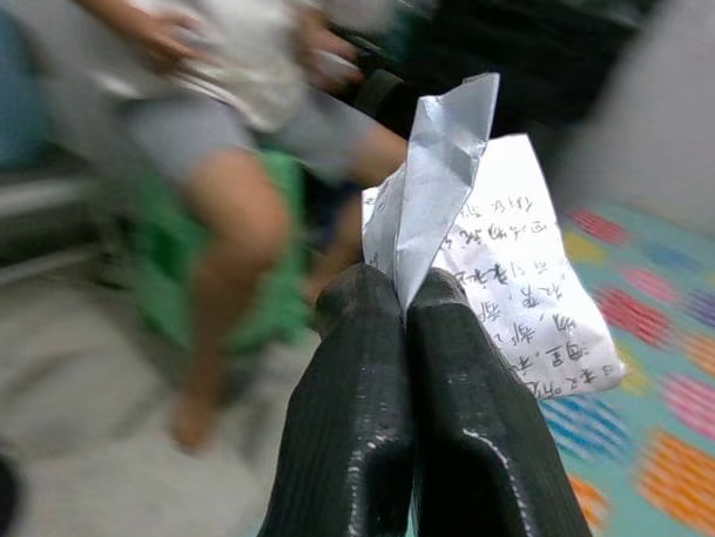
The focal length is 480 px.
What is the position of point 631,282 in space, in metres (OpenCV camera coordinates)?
(0.530, 0.028, 0.928)

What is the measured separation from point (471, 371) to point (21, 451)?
1123 mm

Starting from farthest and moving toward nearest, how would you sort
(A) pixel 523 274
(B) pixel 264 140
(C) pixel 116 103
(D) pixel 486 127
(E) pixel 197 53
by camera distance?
1. (B) pixel 264 140
2. (C) pixel 116 103
3. (E) pixel 197 53
4. (A) pixel 523 274
5. (D) pixel 486 127

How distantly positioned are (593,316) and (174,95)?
2.895ft

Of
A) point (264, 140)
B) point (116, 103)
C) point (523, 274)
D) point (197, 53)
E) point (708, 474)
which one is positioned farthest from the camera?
point (264, 140)

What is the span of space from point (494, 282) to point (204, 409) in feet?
3.171

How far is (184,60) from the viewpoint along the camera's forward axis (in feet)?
2.543

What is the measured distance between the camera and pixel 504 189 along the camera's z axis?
0.121 metres

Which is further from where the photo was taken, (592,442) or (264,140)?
(264,140)

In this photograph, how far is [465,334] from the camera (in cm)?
7.0

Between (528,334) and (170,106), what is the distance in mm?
868

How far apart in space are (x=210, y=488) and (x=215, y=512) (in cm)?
5.0

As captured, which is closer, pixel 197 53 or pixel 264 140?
pixel 197 53

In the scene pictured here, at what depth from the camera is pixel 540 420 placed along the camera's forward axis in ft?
0.208

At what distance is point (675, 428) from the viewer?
2.011 ft

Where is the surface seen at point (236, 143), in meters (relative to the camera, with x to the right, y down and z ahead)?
(-0.209, -0.214, 0.822)

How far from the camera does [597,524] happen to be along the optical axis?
0.476 metres

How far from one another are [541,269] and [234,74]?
2.893 ft

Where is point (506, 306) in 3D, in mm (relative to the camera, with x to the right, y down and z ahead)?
(37, 9, 119)

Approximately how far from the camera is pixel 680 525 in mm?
494

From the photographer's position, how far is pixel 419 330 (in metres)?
0.073

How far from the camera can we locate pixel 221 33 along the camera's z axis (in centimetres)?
86.4

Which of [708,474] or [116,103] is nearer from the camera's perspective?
[708,474]
